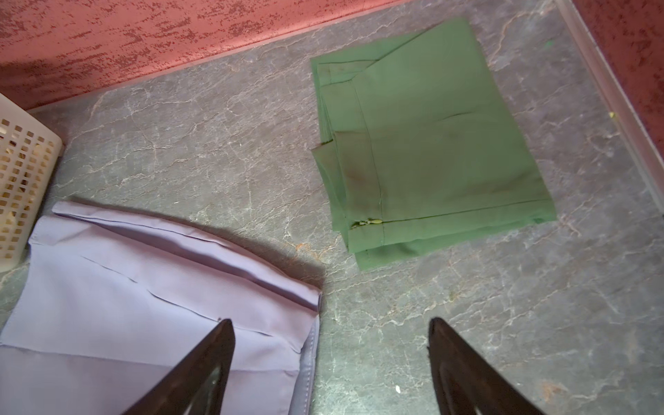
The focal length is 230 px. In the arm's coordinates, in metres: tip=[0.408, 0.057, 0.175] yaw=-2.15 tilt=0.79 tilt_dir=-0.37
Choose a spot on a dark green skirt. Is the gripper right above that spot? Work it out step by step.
Dark green skirt: at (431, 150)
Spot straight below the gripper: (360, 303)
Offset right in the image ≈ 0.079 m
Offset up in the image ≈ 0.140 m
Image right, in the arm's axes = (cos(yaw), sin(yaw)) = (cos(-2.15), sin(-2.15)) = (-0.547, -0.837)
Image up, in the arm's axes = (-sin(yaw), cos(yaw)) = (0.837, -0.547)
Move = offset right × image right + offset up × image up = 0.079 × (-0.547, -0.837) + 0.140 × (0.837, -0.547) = (0.074, -0.143) m
New position = tip + move = (0.408, 0.057) + (0.074, -0.143) = (0.482, -0.086) m
Distance to move = √(0.074² + (-0.143)²) = 0.161 m
Lined up (within 0.02 m)? 0.161 ≥ 0.02, so no
